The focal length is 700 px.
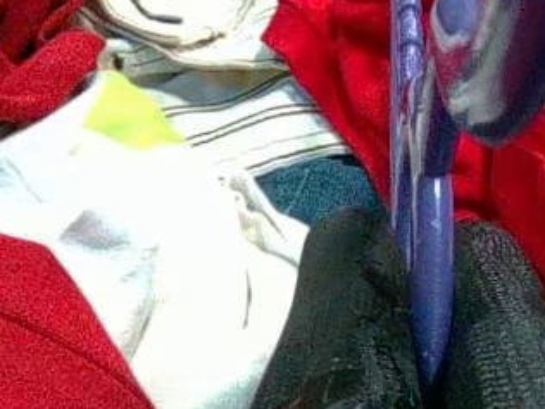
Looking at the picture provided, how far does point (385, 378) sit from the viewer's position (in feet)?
0.200

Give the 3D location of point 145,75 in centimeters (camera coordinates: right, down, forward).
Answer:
(-6.1, -6.2, 34.6)

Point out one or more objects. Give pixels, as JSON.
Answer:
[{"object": "bar", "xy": [414, 137]}]

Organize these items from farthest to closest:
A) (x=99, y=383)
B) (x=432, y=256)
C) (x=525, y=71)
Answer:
(x=99, y=383), (x=432, y=256), (x=525, y=71)

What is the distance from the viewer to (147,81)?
344mm

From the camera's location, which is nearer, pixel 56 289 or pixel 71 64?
pixel 56 289

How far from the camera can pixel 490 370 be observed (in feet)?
0.200

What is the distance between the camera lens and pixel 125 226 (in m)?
0.167

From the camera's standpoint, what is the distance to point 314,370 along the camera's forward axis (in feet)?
0.204

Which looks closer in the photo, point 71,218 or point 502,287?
point 502,287

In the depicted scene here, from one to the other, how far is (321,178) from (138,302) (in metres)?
0.091

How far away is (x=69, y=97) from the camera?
23.4cm

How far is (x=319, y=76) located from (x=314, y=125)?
2.1 centimetres

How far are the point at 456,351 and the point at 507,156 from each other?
121mm

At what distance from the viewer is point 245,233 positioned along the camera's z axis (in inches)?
7.96

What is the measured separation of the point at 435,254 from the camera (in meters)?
0.074

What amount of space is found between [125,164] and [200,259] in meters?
0.037

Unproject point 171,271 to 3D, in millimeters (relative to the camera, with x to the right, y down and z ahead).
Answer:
(-24, 16, 170)
